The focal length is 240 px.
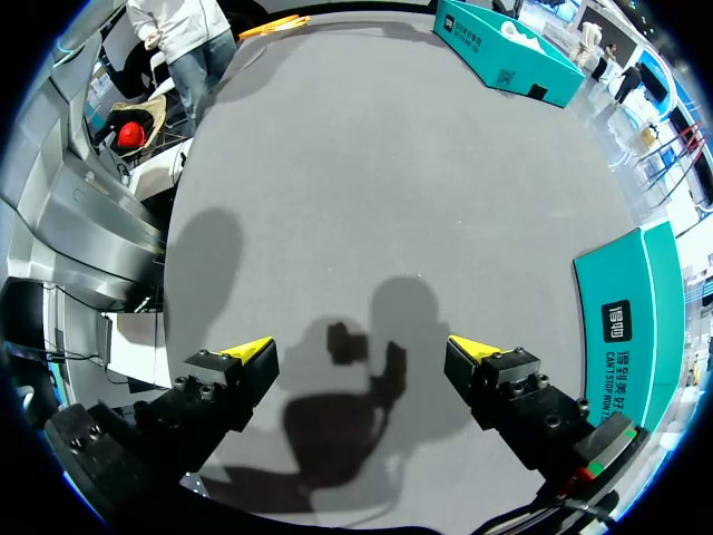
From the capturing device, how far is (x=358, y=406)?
21.9 centimetres

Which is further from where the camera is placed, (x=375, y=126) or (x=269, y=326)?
(x=375, y=126)

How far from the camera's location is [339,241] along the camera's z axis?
27.0 cm

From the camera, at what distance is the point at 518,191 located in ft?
0.943

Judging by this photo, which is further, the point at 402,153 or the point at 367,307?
the point at 402,153

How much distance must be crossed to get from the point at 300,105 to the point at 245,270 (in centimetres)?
29.3

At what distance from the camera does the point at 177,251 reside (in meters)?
0.272

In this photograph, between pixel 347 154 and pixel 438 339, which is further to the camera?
pixel 347 154

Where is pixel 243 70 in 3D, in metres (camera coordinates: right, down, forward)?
(-0.292, -0.470, 0.403)

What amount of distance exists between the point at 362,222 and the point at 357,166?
0.083 meters

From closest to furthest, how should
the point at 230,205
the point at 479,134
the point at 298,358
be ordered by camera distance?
the point at 298,358 < the point at 230,205 < the point at 479,134

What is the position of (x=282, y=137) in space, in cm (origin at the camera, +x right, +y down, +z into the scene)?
(-11.9, -18.5, 32.0)

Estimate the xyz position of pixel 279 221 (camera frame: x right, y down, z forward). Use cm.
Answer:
(-9.9, -4.5, 27.9)

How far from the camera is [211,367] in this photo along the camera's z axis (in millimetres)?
61

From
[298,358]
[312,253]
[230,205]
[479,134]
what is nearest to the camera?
[298,358]

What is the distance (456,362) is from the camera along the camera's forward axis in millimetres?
89

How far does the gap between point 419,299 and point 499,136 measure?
0.319 metres

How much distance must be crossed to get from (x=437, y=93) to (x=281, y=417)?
561mm

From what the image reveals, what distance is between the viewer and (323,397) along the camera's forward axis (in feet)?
0.728

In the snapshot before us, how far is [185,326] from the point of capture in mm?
243

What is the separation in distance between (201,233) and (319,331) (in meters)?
0.216

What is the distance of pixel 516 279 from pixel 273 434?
1.158ft

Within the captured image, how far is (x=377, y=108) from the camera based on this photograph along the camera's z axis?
0.333 metres
